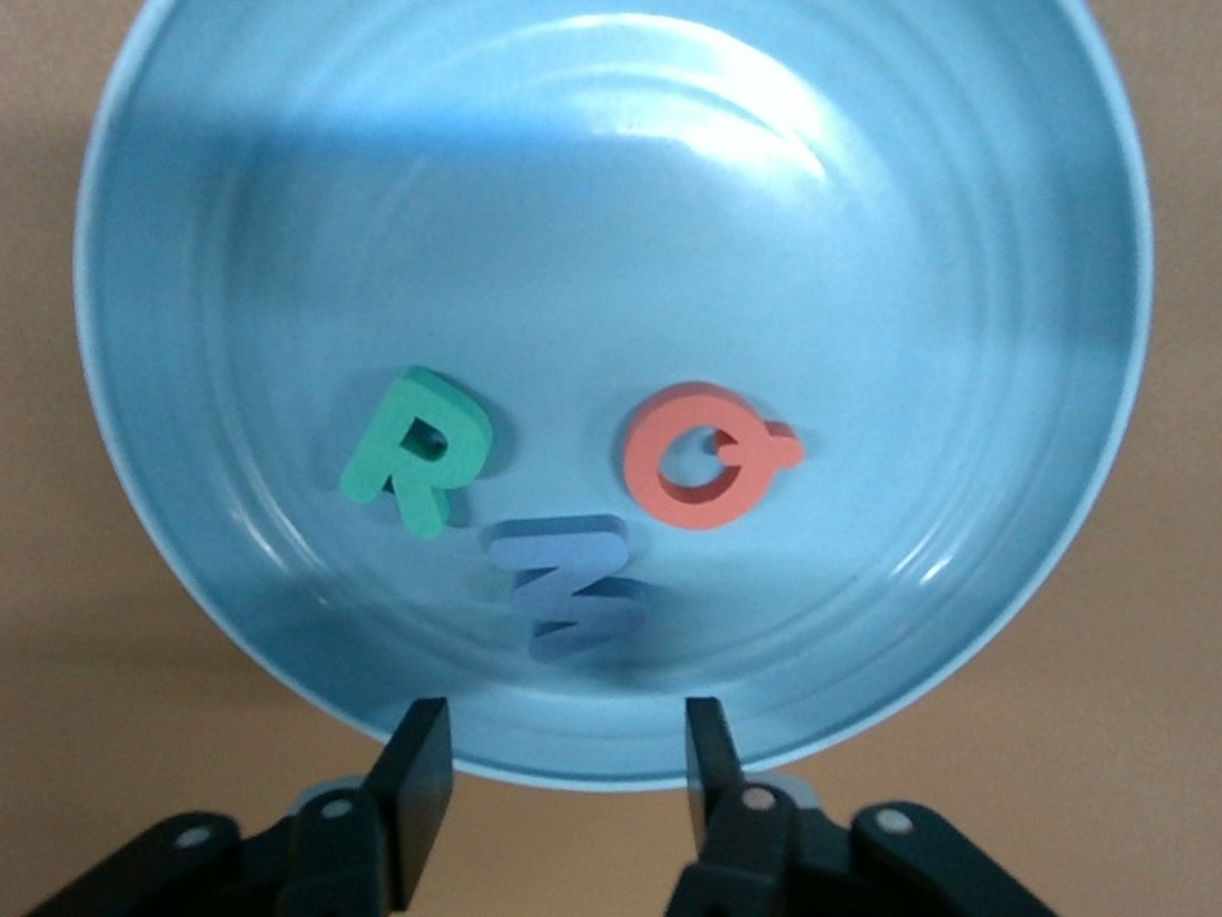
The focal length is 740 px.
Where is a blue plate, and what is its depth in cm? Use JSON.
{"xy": [230, 193], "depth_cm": 13.5}
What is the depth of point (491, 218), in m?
0.145
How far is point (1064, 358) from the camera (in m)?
0.144
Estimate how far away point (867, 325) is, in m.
0.154
